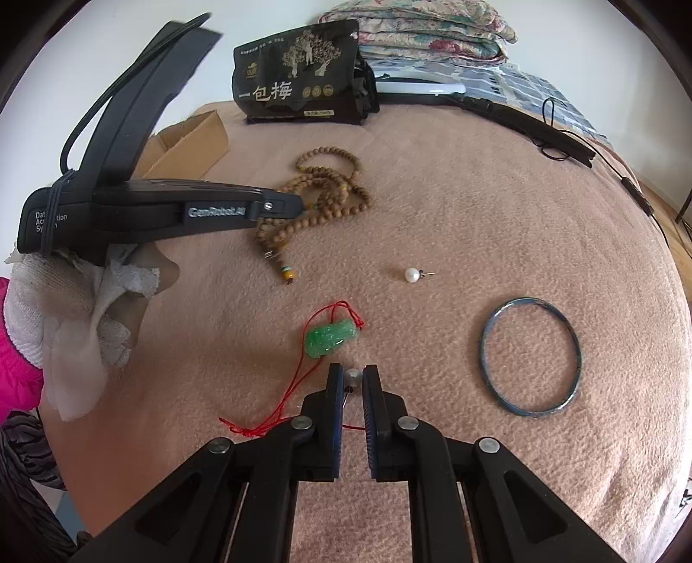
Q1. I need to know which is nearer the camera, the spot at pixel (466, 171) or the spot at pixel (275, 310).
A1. the spot at pixel (275, 310)

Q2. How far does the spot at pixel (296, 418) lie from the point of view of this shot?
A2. about 7.6 cm

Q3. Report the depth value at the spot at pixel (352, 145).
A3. about 25.2 cm

